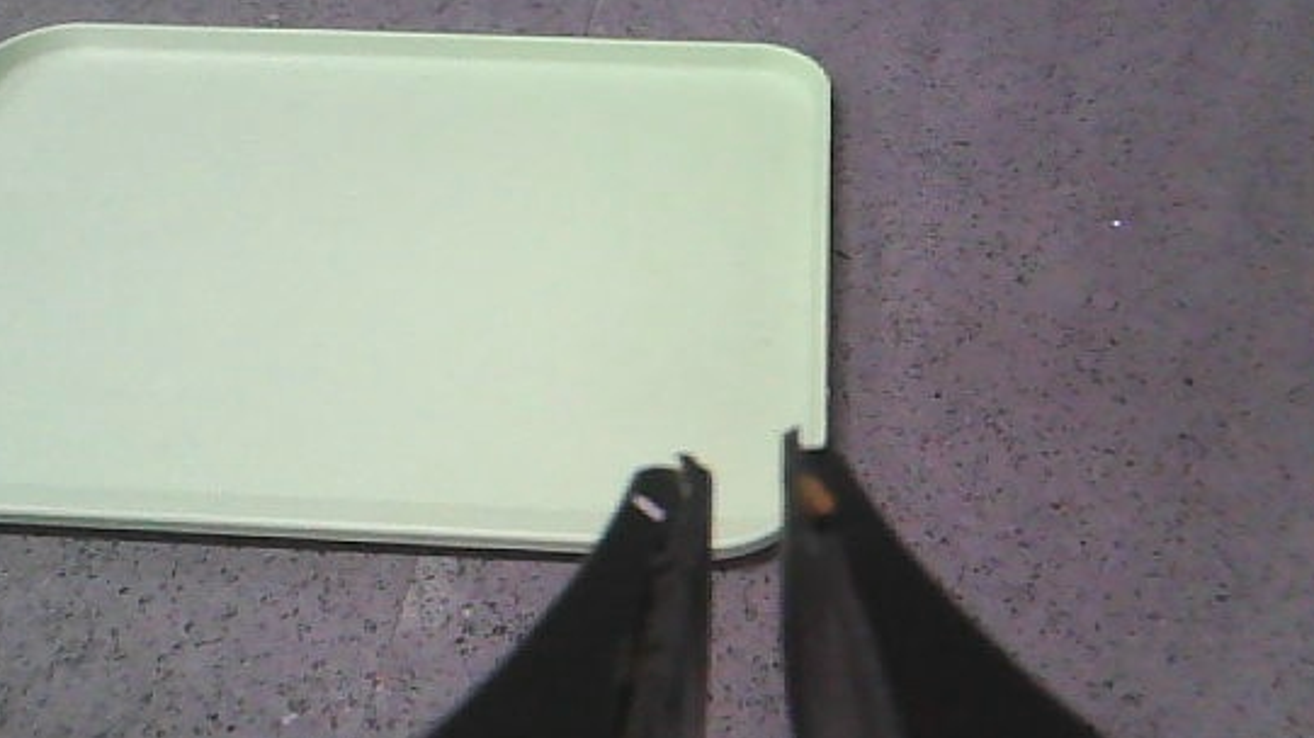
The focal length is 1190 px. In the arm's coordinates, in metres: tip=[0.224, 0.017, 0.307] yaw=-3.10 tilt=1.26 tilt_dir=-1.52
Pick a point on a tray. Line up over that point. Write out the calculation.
Tray: at (292, 285)
Spot straight below the gripper: (749, 550)
Offset right in the picture ~ -0.166 m
Offset up in the picture ~ 0.248 m
Picture right, in the arm's axes = (cos(yaw), sin(yaw)) = (cos(-3.10), sin(-3.10)) = (-0.999, -0.042)
Picture up, in the arm's axes = (-sin(yaw), cos(yaw)) = (0.042, -0.999)
Move = offset right * picture right + offset up * picture up = -0.166 * (-0.999, -0.042) + 0.248 * (0.042, -0.999) = (0.176, -0.241) m
New position = tip + move = (0.224, 0.017) + (0.176, -0.241) = (0.400, -0.224) m
Distance to move = sqrt(0.176**2 + (-0.241)**2) = 0.298 m
Lined up already (within 0.02 m)? 0.298 >= 0.02, so no
